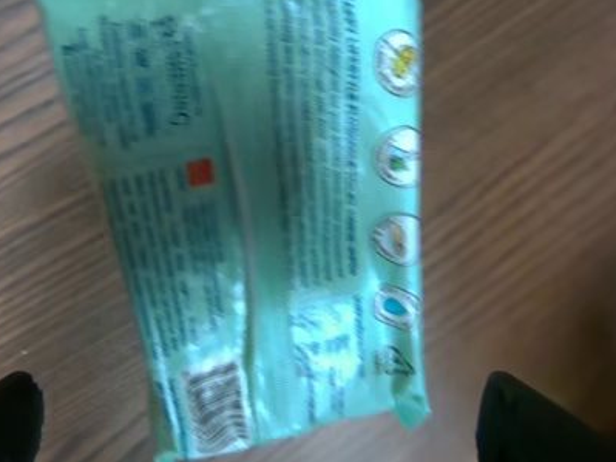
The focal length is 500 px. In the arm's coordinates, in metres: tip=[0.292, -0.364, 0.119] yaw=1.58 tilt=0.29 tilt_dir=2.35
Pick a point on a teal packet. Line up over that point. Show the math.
Teal packet: at (236, 50)
Where the gripper would land: (230, 349)
Gap right in the picture ≈ 0.001 m
Gap up in the picture ≈ 0.064 m
Picture right, in the arm's axes = (cos(yaw), sin(yaw)) = (cos(1.58), sin(1.58)) = (-0.009, 1.000)
Picture up, in the arm's axes = (-sin(yaw), cos(yaw)) = (-1.000, -0.009)
Move = gap right * picture right + gap up * picture up = 0.001 * (-0.009, 1.000) + 0.064 * (-1.000, -0.009) = (-0.064, 0.000) m
Goal = tip + move = (0.292, -0.364) + (-0.064, 0.000) = (0.228, -0.364) m
Distance to move = sqrt((-0.064)^2 + 0.000^2) = 0.064 m
Lined up before moving (within 0.02 m)? 0.064 >= 0.02, so no
